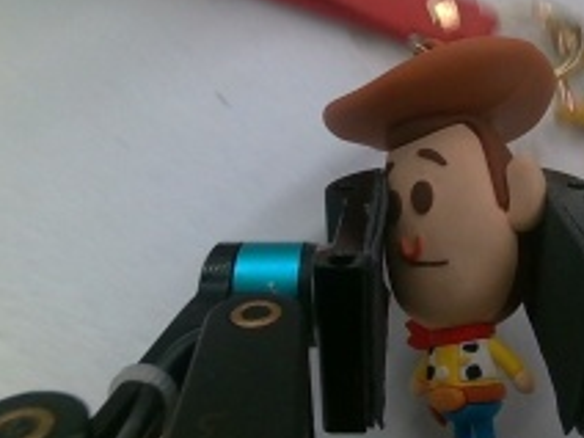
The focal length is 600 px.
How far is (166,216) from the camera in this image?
14.1cm

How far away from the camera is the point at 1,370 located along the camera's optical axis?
5.21 inches

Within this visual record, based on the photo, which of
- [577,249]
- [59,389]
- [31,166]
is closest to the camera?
[577,249]

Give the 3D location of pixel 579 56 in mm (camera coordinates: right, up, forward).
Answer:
(71, 40, 137)

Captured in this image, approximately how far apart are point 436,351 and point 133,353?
6.7 centimetres

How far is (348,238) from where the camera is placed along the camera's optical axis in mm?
83

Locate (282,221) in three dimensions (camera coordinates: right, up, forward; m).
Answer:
(-0.002, -0.001, 0.134)

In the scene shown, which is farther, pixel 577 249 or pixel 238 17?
pixel 238 17

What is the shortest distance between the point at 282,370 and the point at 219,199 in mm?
80

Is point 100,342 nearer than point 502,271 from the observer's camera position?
No

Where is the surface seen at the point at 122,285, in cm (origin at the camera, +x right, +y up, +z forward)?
(-3.5, -1.4, 13.5)

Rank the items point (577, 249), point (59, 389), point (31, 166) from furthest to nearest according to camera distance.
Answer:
point (31, 166) > point (59, 389) > point (577, 249)

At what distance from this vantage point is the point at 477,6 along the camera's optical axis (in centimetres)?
14.8

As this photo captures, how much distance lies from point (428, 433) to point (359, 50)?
93mm

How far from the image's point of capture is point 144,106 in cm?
15.6

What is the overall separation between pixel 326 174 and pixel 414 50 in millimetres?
39

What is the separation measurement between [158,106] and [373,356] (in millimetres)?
99

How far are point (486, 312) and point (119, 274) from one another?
8.2cm

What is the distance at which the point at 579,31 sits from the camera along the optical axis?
141 mm

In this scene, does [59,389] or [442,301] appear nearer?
[442,301]

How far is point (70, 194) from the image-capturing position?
0.148 m

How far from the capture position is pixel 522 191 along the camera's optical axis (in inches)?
3.47

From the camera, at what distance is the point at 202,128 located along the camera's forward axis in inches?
5.88
